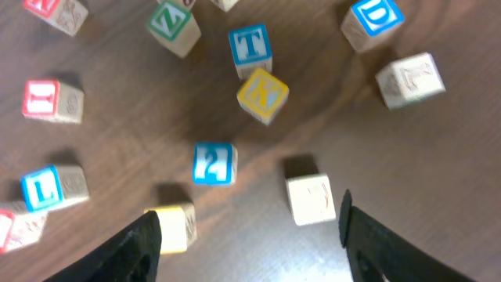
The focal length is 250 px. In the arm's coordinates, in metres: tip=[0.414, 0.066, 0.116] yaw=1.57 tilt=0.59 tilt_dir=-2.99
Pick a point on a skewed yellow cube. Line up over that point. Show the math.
Skewed yellow cube: pixel (263, 93)
Where the gripper would land: (262, 203)
Gap right in the picture ≈ 0.002 m
Gap up in the picture ≈ 0.086 m
Picture right, in the arm's axes = (cos(yaw), sin(yaw)) = (cos(1.57), sin(1.57)) = (0.001, 1.000)
Picture up, in the arm's axes = (-sin(yaw), cos(yaw)) = (-1.000, 0.001)
Move = gap right * picture right + gap up * picture up = 0.002 * (0.001, 1.000) + 0.086 * (-1.000, 0.001) = (-0.086, 0.002) m
Target = tip + move = (0.414, 0.066) + (-0.086, 0.002) = (0.328, 0.068) m
Length of the move = sqrt((-0.086)^2 + 0.002^2) = 0.086 m
Lined up before the move (within 0.02 m)? 0.086 >= 0.02, so no
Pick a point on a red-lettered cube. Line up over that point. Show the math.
Red-lettered cube: pixel (52, 104)
Where the gripper would land: (262, 203)
Gap right in the picture ≈ -0.170 m
Gap up in the picture ≈ 0.079 m
Picture right, in the arm's axes = (cos(yaw), sin(yaw)) = (cos(1.57), sin(1.57)) = (0.001, 1.000)
Picture up, in the arm's axes = (-sin(yaw), cos(yaw)) = (-1.000, 0.001)
Move = gap right * picture right + gap up * picture up = -0.170 * (0.001, 1.000) + 0.079 * (-1.000, 0.001) = (-0.079, -0.170) m
Target = tip + move = (0.414, 0.066) + (-0.079, -0.170) = (0.335, -0.104) m
Length of the move = sqrt((-0.079)^2 + (-0.170)^2) = 0.187 m
Lined up before the move (within 0.02 m)? 0.187 >= 0.02, so no
